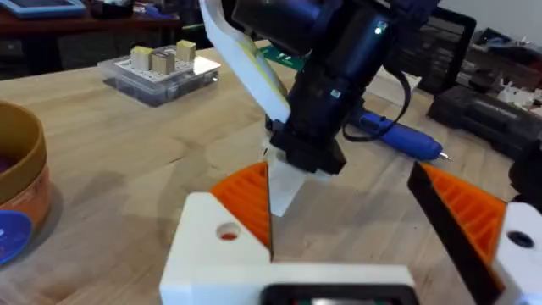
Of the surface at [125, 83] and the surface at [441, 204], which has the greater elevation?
surface at [441, 204]

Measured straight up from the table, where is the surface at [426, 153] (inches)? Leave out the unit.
0.8

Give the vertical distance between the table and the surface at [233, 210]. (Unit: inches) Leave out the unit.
8.1

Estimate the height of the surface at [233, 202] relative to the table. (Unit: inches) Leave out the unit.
8.1

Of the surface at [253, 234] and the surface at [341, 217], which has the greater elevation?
surface at [253, 234]

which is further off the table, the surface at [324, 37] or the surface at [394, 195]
surface at [324, 37]

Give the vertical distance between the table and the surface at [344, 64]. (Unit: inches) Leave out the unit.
8.1

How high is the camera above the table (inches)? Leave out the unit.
10.9

